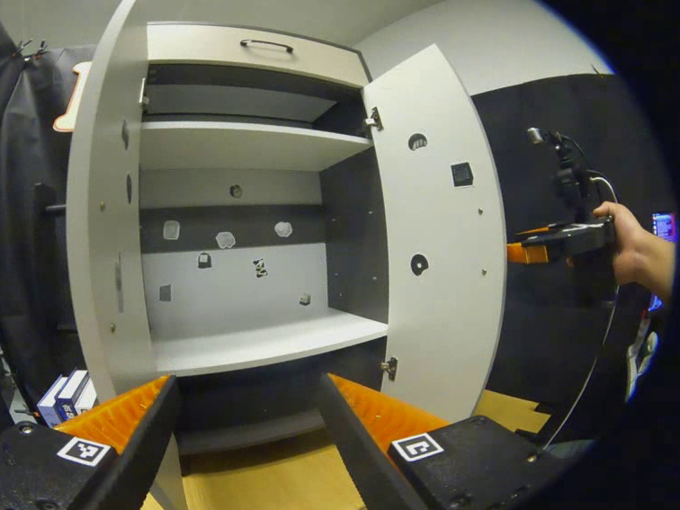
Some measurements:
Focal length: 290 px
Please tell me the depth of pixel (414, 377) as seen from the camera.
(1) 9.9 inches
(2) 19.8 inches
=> 2
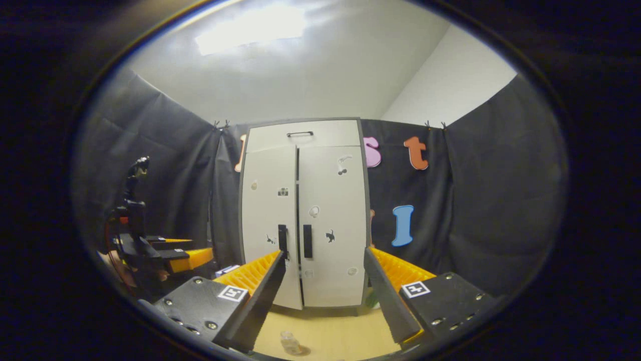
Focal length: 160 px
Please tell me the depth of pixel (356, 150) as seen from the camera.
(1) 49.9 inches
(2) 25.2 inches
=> 2
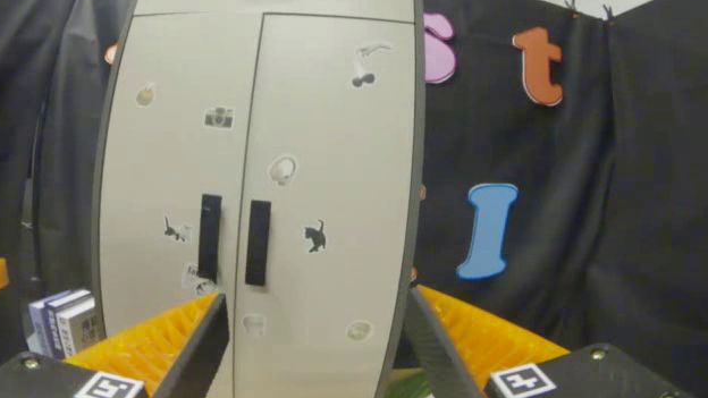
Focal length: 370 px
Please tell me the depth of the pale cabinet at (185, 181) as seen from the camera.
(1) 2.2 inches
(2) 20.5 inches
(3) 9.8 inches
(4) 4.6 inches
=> 2
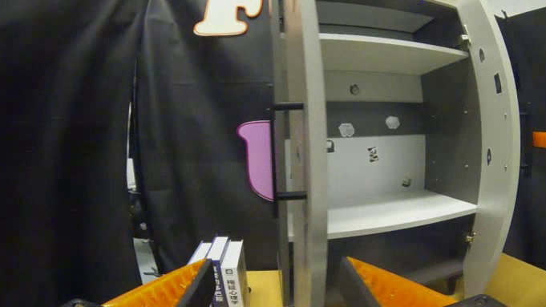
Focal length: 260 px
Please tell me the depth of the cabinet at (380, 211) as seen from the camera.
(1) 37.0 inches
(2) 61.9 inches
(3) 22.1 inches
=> 3
